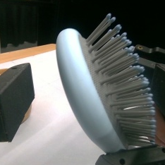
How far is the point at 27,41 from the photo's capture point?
8.000 feet

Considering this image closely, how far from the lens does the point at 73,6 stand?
57.14 inches

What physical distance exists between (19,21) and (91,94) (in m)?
2.430

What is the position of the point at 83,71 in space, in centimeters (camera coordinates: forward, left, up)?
(6.6, 0.0, 0.5)

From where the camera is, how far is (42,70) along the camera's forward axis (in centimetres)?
43.0

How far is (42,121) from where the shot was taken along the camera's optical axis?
0.278 meters

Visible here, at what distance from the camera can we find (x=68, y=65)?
6.6cm

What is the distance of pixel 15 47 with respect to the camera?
2.302m

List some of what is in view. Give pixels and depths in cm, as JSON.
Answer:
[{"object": "brush", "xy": [84, 92], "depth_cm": 6.4}]

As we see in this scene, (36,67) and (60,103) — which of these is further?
(36,67)

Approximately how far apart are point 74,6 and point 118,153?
1569 millimetres

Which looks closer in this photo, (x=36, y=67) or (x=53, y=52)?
(x=36, y=67)

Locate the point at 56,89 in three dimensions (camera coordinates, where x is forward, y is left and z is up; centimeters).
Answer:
(37.0, 6.2, -1.6)

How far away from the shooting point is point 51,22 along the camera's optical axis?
1460 millimetres

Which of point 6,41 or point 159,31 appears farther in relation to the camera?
point 6,41

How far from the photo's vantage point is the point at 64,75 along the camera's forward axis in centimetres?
6.7

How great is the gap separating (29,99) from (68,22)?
1.544 m

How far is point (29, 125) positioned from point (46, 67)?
22.0 centimetres
